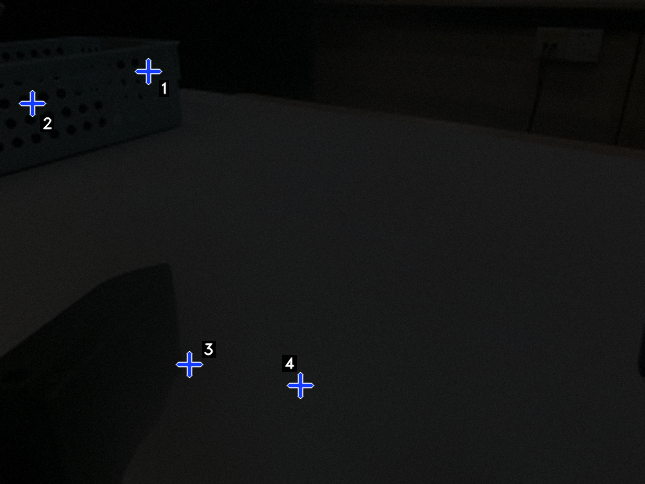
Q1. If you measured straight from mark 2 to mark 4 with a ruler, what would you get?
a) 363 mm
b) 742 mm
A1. a

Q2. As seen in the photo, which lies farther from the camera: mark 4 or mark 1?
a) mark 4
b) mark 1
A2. b

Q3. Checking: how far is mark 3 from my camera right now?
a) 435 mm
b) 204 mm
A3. b

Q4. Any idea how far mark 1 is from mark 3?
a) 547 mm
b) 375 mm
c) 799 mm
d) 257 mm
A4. b

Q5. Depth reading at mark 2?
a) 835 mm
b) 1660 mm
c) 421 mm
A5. c

